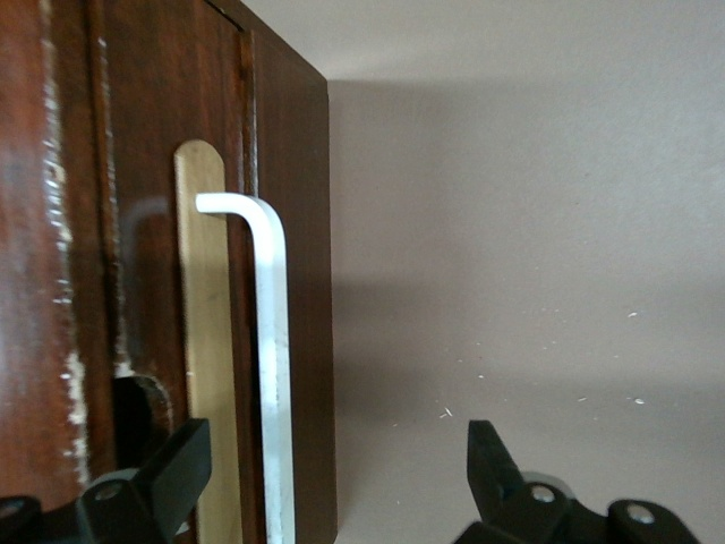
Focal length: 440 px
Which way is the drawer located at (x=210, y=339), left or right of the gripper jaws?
To grasp the drawer located at (x=210, y=339), the jaws have to slide left.
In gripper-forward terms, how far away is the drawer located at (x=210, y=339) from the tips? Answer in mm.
The approach-axis offset between the TCP and the drawer located at (x=210, y=339) is 14 mm.
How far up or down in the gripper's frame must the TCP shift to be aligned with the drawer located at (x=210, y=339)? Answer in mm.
The up/down offset of the drawer located at (x=210, y=339) from the tool axis, in the end effector's frame, is 36 mm up.
